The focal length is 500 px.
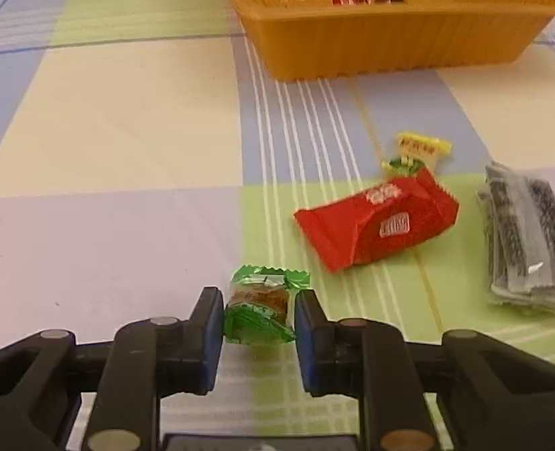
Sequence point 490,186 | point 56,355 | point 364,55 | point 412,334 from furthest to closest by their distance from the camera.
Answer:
point 364,55 → point 490,186 → point 412,334 → point 56,355

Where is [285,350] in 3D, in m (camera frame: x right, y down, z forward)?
(0.003, 0.048, 0.187)

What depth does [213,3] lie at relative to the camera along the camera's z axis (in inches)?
15.98

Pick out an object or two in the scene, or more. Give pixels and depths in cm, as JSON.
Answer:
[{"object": "green-wrapped snack", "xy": [265, 304], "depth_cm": 16.0}, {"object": "red packet", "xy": [375, 222], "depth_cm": 20.6}, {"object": "orange tray", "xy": [407, 42], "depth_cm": 30.9}, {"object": "grey packet", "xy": [525, 242], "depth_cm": 20.1}, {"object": "yellow candy", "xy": [418, 149], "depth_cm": 25.7}]

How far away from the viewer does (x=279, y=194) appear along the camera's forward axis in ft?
0.810

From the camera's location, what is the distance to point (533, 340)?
0.624ft

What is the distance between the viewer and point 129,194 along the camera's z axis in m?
0.242

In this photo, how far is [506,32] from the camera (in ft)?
1.058

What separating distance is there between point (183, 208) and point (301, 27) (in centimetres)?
12.7

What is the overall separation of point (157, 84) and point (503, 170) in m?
0.220

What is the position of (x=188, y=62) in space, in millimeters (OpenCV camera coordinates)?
(-63, -114, 334)

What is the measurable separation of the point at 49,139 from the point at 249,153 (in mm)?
119

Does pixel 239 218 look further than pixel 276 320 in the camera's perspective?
Yes

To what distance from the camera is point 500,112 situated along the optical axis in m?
0.311

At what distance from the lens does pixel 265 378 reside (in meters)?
0.179

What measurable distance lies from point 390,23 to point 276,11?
7.7 centimetres

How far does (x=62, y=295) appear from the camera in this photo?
0.647 ft

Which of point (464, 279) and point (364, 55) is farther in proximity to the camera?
point (364, 55)
